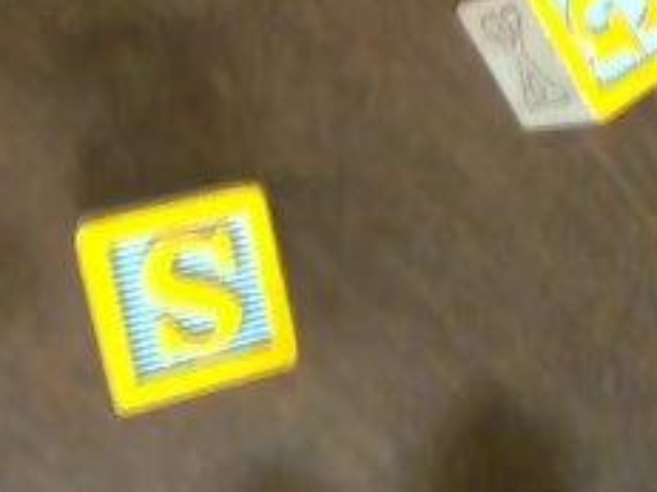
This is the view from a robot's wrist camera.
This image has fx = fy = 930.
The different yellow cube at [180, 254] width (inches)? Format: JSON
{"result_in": 1.2}
